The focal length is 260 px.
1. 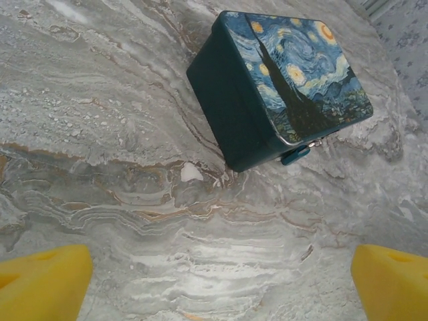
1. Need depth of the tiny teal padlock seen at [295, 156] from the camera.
28.6 cm
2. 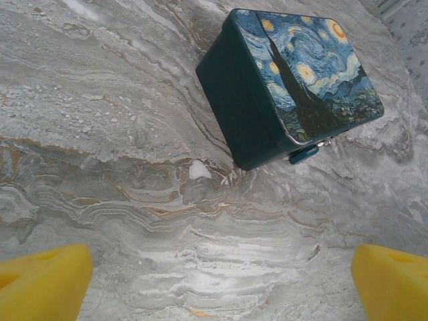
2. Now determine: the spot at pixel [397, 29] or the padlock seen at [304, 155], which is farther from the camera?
The spot at pixel [397, 29]
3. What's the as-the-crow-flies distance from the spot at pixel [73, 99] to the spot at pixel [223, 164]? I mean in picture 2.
13.7 cm
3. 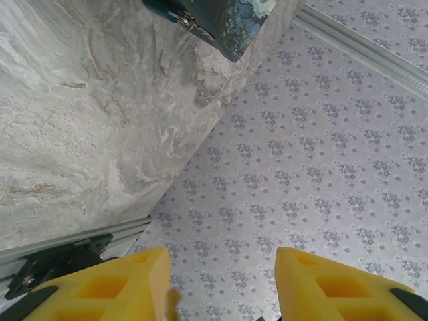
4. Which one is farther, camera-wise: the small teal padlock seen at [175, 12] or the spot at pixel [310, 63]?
The spot at pixel [310, 63]
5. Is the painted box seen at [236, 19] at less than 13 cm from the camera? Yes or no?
No
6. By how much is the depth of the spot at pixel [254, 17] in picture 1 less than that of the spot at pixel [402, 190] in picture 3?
44.7 cm
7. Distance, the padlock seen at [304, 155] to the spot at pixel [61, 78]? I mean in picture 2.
23.9 cm
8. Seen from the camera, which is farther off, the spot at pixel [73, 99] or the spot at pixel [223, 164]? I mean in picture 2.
The spot at pixel [223, 164]
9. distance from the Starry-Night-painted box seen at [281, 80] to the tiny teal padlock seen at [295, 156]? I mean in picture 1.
9.3 cm
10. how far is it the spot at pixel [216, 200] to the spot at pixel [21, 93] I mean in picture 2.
17.0 cm
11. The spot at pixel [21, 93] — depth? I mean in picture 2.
18.6 cm
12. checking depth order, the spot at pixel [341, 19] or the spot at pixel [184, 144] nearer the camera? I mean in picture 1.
The spot at pixel [184, 144]
